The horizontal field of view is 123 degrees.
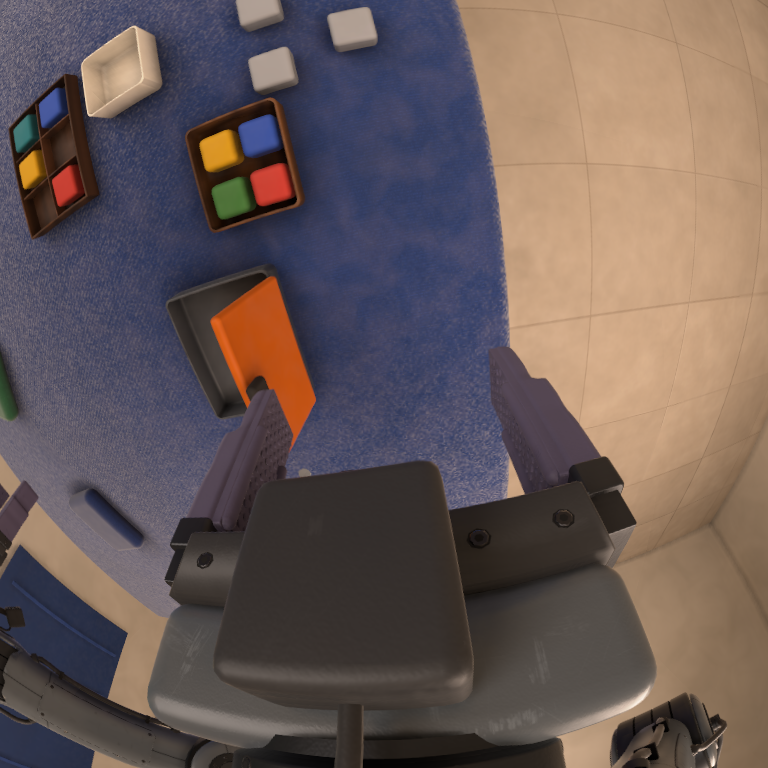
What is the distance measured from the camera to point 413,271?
1.448 ft

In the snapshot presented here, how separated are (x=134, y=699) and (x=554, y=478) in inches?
148.24

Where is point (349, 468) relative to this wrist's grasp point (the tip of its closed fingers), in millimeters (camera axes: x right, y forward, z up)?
(-61, 460, -145)

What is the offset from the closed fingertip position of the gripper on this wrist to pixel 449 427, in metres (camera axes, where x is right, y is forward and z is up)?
(0.107, 0.416, -0.066)

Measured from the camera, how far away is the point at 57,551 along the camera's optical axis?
162.2 centimetres

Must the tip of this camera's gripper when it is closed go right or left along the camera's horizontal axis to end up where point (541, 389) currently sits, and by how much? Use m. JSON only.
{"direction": "right", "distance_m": 0.054}

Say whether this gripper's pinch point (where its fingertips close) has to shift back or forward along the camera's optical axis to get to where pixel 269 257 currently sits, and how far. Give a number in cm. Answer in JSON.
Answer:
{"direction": "forward", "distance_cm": 26.8}

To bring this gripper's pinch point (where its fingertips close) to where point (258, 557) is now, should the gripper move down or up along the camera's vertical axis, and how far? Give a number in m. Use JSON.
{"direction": "down", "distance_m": 0.019}

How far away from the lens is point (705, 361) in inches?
53.91

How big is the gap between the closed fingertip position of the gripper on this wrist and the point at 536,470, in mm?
76

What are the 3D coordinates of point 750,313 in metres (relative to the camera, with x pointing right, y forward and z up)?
(2.046, 1.210, 0.394)

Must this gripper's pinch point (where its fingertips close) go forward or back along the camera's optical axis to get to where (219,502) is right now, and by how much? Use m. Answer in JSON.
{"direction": "back", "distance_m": 0.060}

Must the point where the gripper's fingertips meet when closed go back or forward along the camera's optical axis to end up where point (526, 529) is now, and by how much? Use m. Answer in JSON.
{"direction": "back", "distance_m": 0.096}

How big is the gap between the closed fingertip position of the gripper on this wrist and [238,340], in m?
0.214

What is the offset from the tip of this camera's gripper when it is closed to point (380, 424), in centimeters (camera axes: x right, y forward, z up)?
(-0.6, 40.9, -6.0)

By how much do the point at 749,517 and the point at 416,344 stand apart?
3.586 metres

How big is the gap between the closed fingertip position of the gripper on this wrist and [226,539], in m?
0.098

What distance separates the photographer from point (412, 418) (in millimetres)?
563

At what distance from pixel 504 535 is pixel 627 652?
3.3cm

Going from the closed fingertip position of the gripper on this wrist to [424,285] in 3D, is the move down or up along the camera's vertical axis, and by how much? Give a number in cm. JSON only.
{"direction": "up", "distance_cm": 13.3}
